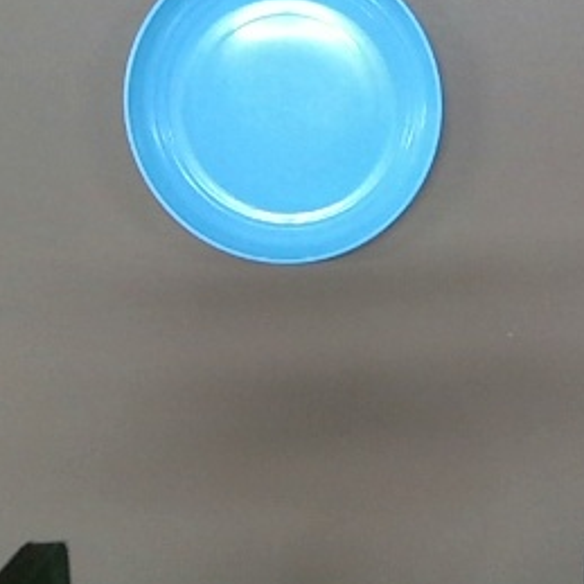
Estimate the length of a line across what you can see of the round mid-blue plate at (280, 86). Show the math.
Actual size ≈ 19.6 cm
Edges: (127, 103), (440, 103)
Size in pixels = 440 - 127 = 313 px
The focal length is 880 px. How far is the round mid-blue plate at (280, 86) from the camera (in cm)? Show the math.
Depth = focal length * actual size / size in pixels = 880 * 19.6 / 313 = 55.1 cm
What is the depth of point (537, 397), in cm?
60.4
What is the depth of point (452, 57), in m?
0.561
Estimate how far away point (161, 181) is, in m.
0.556
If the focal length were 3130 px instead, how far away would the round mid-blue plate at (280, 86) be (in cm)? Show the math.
Depth = focal length * actual size / size in pixels = 3130 * 19.6 / 313 = 196.0 cm
